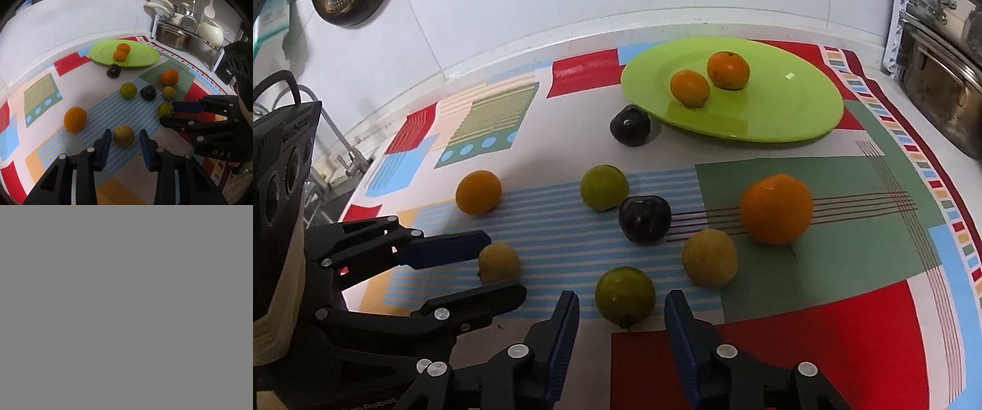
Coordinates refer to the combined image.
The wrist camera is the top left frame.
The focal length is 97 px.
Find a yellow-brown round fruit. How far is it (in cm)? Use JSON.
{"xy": [123, 136], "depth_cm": 10.7}
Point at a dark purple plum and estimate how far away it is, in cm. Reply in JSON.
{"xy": [113, 71], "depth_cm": 18.2}
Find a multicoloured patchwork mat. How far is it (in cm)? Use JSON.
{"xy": [47, 88], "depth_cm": 17.2}
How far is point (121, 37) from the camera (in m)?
0.335
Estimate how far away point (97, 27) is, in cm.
24.5
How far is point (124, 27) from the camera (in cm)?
31.6
